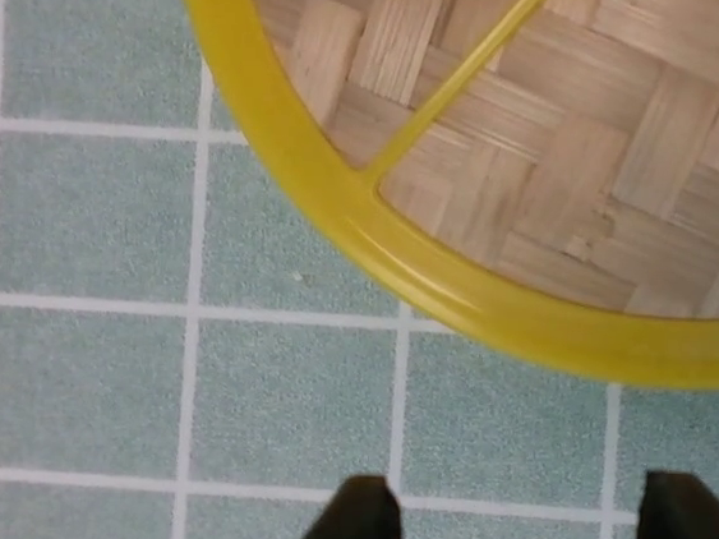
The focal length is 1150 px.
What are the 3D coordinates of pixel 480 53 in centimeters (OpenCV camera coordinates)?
(2.3, -4.2, 22.2)

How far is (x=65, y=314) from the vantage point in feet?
0.861

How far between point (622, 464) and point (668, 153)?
2.71 inches

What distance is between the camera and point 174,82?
10.17 inches

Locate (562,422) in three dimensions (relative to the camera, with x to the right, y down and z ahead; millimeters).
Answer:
(43, 33, 244)

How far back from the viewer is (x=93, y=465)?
0.858 ft

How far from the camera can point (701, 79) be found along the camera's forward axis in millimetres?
212

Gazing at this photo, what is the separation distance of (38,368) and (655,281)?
136mm

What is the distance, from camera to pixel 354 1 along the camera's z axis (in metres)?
0.229

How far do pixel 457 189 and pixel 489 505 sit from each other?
70mm

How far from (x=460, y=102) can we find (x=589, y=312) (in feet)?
0.158

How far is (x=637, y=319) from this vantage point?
0.725 ft

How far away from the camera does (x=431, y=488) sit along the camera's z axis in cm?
24.9

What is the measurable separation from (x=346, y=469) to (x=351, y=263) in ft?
0.147

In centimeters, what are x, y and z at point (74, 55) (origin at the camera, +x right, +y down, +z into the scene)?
(-6.2, -4.7, 26.2)

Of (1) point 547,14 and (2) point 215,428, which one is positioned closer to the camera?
(1) point 547,14

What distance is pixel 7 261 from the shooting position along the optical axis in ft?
0.869

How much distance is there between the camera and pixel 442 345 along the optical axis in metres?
0.248

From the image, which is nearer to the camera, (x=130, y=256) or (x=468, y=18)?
(x=468, y=18)
